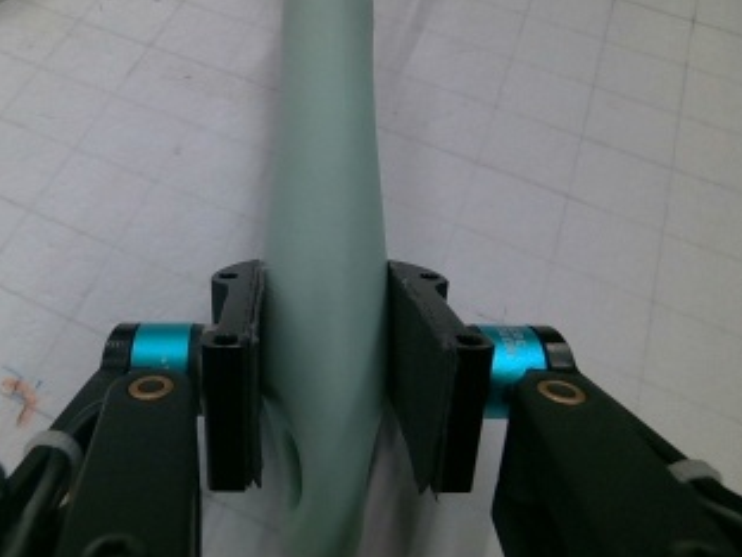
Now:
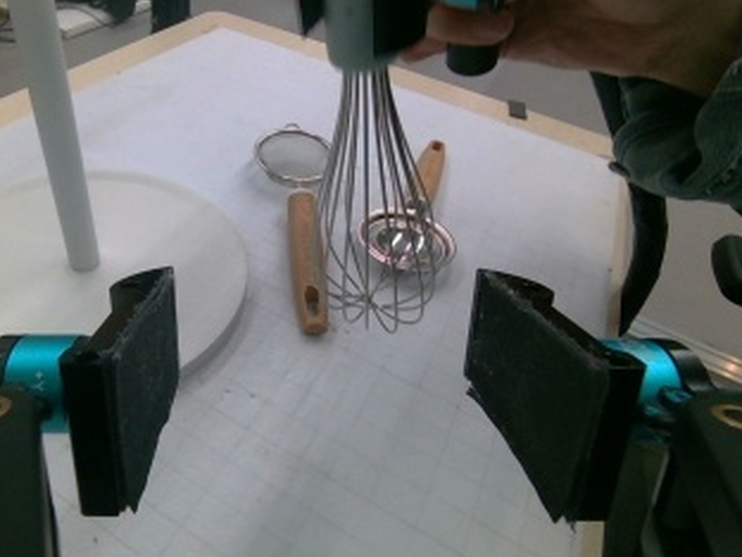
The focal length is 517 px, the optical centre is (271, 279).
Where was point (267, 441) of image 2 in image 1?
[188, 61]
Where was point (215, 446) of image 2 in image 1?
[90, 79]
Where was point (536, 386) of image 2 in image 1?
on the gripper
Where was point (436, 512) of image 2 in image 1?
[512, 135]
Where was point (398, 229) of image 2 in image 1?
out of view
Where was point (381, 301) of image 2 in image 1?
out of view
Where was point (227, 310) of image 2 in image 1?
out of view
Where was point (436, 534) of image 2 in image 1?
[515, 167]
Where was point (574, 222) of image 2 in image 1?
out of view
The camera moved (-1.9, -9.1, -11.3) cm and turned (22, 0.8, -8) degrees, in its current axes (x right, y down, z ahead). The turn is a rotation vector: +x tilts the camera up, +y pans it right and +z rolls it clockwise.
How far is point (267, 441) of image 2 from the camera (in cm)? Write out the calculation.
In image 1: (188, 61)
Lens distortion: small
With the camera's turn undone = (188, 61) rotated by (-22, -0.8, 8) degrees = (203, 262)
Parallax in y = 262 − 441 = -179 px
Pixels from centre = 262 − 279 = -17 px
Depth = (focal length × move down − pixels from centre × move ahead) ÷ parallax = (517 × (-9.1) − (-17) × (-11.3)) ÷ (-179) = (-4704.7 − 192.1) ÷ (-179) = -4896.8 ÷ (-179) = 27.4 cm
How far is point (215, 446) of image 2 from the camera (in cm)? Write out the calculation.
In image 1: (90, 79)
Lens distortion: small
With the camera's turn undone = (90, 79) rotated by (-22, -0.8, 8) degrees = (110, 264)
Parallax in y = 264 − 446 = -182 px
Pixels from centre = 264 − 279 = -15 px
Depth = (focal length × move down − pixels from centre × move ahead) ÷ parallax = (517 × (-9.1) − (-15) × (-11.3)) ÷ (-182) = (-4704.7 − 169.5) ÷ (-182) = -4874.2 ÷ (-182) = 26.8 cm
